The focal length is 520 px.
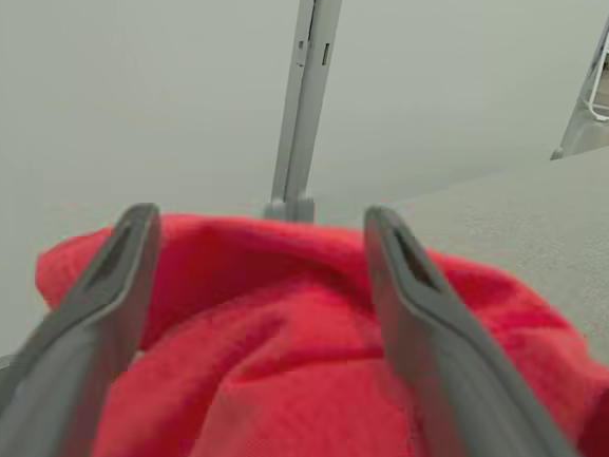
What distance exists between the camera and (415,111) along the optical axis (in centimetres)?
100.3

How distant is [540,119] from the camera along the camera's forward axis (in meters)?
1.35

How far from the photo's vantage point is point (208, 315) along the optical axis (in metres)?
0.12

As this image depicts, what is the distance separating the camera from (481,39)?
3.403 feet

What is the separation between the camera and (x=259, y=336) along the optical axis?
109mm

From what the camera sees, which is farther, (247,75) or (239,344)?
(247,75)

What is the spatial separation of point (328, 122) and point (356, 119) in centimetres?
6.3

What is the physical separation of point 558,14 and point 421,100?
459mm

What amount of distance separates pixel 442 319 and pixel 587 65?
60.85 inches

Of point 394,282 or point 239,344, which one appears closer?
point 394,282

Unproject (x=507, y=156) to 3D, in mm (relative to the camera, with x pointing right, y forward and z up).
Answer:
(500, 1321, 182)

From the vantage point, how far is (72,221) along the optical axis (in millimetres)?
634

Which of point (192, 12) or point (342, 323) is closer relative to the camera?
point (342, 323)

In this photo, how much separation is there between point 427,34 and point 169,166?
0.54 metres

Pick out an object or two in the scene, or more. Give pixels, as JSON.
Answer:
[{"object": "red folds", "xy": [257, 422]}]

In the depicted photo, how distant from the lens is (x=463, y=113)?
1.11 m

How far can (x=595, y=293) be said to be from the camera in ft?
1.68

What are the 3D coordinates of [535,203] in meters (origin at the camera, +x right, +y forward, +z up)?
(0.294, 0.689, 0.035)
